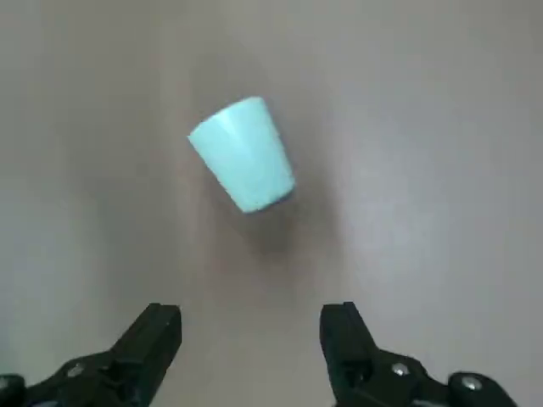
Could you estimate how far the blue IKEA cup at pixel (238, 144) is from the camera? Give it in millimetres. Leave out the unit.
267
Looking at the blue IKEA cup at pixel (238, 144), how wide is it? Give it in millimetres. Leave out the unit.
65
